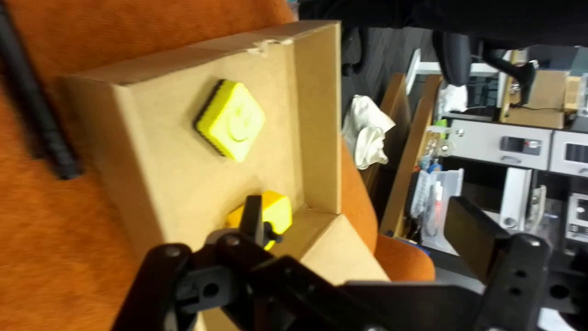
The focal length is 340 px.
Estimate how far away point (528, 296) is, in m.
0.08
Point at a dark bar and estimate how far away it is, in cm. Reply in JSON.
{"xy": [41, 96], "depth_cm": 16.5}
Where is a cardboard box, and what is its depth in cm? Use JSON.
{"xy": [317, 115], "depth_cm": 38.6}
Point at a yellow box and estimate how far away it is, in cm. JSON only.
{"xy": [236, 122], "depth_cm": 28.2}
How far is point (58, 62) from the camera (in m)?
0.18
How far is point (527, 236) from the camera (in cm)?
11.9
